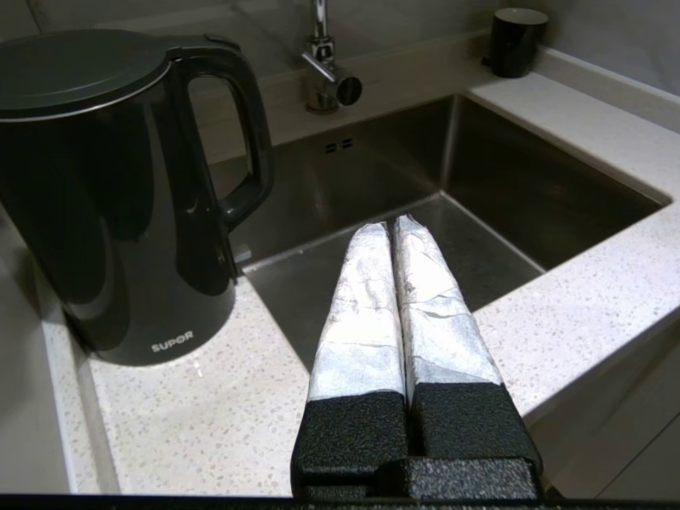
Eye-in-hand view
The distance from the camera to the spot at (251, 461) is thirty-two centimetres.
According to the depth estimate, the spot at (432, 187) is ninety-two centimetres from the camera.
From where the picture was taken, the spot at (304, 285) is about seventy-six centimetres away.
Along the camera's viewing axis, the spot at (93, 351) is thirty-nine centimetres out.
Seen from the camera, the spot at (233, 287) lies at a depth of forty-three centimetres.
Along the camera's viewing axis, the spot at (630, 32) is seventy centimetres out.
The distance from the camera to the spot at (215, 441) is thirty-four centimetres.
